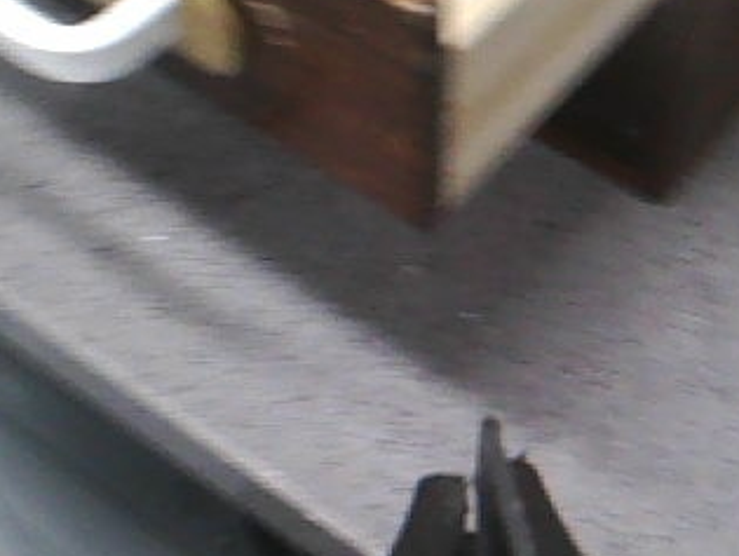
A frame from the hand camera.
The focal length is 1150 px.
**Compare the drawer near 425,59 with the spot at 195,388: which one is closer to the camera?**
The drawer near 425,59 sits closer.

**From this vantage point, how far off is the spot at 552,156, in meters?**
About 0.454 m from the camera.

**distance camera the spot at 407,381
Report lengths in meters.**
I'd estimate 0.398 m.

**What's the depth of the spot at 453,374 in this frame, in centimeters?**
39.8 cm or so.

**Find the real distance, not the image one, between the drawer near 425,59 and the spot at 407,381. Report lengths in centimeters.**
Estimated: 17.3 cm.

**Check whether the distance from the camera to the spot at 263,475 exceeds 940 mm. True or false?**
False.

